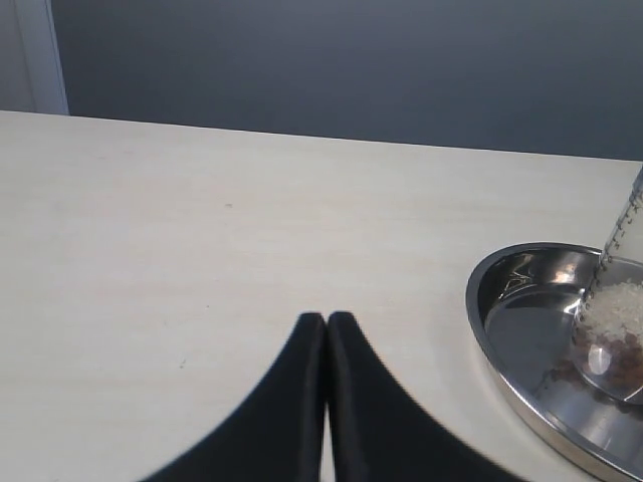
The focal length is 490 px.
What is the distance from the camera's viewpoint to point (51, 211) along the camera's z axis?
46.8 cm

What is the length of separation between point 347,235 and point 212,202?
14.6 centimetres

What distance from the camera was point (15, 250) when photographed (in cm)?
41.4

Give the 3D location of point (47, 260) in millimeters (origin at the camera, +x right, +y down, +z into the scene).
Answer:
(-222, 34, 408)

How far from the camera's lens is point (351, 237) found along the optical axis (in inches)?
19.23

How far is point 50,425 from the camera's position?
11.33 inches

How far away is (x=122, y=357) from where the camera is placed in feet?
1.096

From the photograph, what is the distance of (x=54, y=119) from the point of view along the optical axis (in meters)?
0.643

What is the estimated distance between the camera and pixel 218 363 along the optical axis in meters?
0.340

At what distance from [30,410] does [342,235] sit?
0.291m

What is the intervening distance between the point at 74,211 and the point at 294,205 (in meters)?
0.213

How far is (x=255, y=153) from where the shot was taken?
24.98 inches

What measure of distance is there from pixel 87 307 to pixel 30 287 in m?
0.051

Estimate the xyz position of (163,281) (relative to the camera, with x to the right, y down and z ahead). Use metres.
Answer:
(-0.127, 0.051, 0.402)

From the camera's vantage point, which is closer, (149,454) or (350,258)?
(149,454)

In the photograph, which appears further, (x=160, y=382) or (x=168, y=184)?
(x=168, y=184)

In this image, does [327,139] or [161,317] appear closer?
[161,317]
